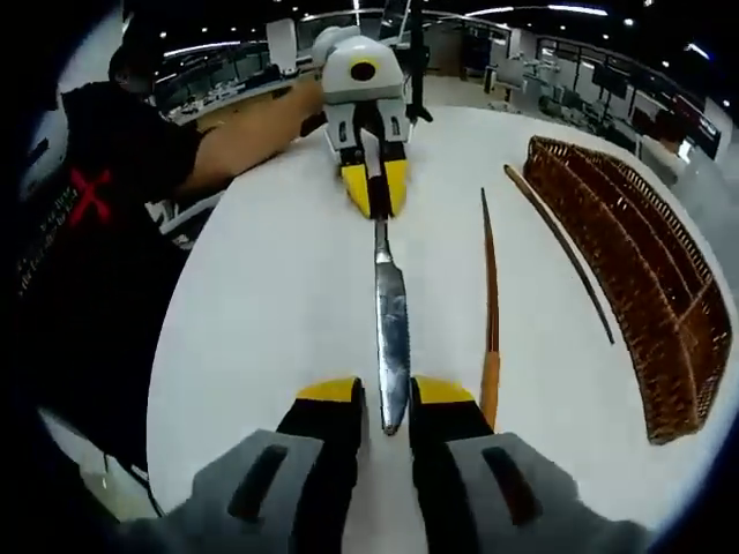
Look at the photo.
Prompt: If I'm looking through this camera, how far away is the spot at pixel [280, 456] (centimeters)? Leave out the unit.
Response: 5.1

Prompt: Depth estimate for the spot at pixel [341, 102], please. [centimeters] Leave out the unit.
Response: 20.2

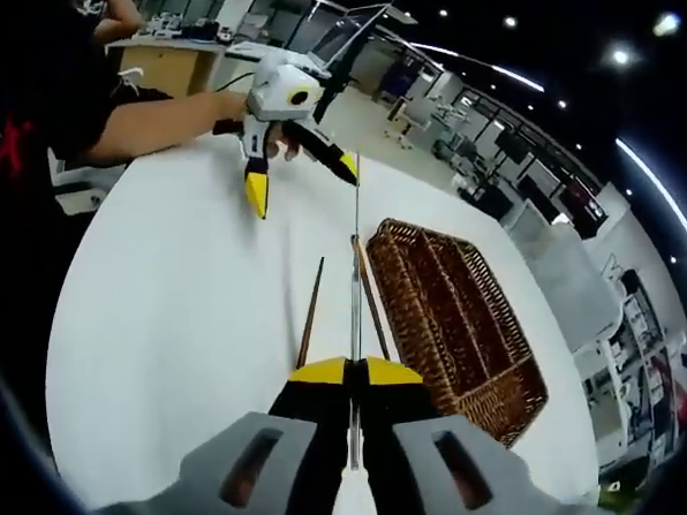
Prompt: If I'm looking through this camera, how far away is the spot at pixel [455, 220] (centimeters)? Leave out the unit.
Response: 62.5

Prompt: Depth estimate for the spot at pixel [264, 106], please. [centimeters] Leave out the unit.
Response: 23.1

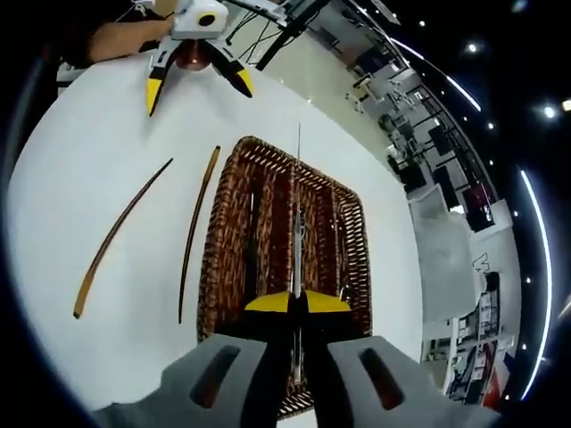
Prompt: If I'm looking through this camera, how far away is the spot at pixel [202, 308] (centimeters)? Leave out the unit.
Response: 14.8

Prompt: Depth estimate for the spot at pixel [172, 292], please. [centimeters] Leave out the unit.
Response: 15.3

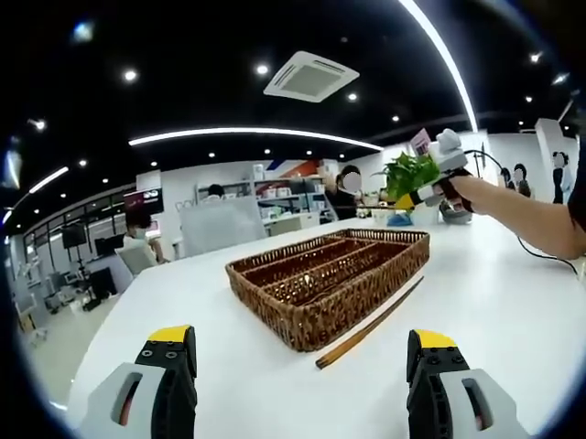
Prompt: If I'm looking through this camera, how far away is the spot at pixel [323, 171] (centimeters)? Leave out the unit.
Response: 591.7

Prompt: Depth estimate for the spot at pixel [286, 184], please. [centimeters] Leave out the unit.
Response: 587.6

